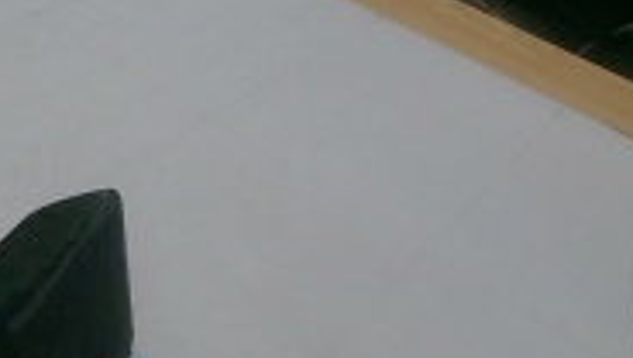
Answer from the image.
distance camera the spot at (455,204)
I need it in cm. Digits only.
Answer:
32.6
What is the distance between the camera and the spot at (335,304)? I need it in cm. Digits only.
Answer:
27.2
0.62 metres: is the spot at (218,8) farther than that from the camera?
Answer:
No.
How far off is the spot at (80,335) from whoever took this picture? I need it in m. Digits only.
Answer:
0.083
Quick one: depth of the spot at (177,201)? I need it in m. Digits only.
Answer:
0.301
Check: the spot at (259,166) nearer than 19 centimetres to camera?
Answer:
No.
